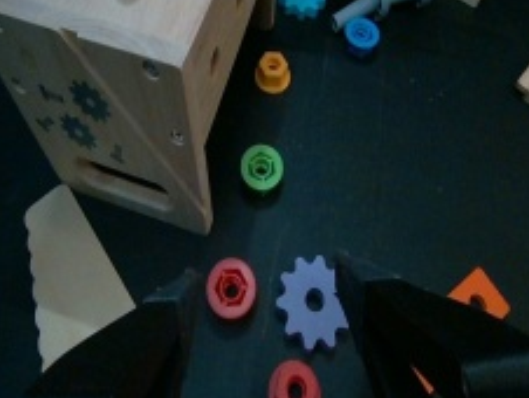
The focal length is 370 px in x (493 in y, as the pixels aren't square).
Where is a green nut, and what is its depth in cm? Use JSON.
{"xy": [260, 165], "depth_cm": 28.0}
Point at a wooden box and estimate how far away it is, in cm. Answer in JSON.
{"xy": [125, 36], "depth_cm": 16.8}
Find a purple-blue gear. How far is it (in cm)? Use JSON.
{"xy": [314, 303], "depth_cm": 24.7}
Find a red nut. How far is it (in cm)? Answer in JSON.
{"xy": [296, 396], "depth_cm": 22.4}
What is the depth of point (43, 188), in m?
0.276
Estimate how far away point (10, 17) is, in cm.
17.1
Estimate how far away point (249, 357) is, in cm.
23.3
